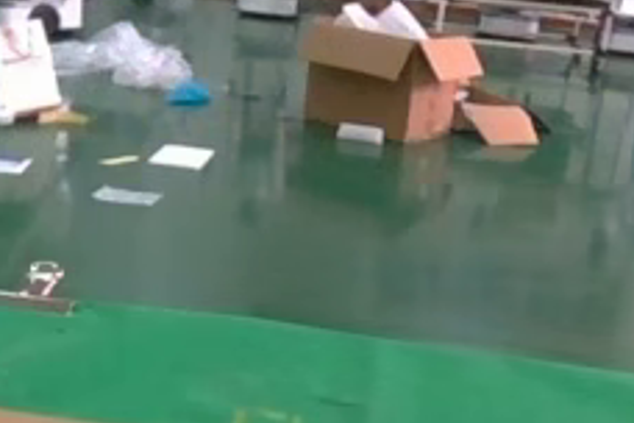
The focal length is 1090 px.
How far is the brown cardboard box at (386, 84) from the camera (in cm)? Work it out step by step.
True size ≈ 57.0 cm
Edge pixels: (310, 74), (456, 94)
Size in pixels = √((456 − 310)² + (94 − 74)²) = 147 px
Depth = focal length × true size ÷ size in pixels = 1090 × 57.0 ÷ 147 = 422.7 cm
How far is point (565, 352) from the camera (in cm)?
268.9
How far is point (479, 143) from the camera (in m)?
4.259
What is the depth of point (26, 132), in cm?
379.7
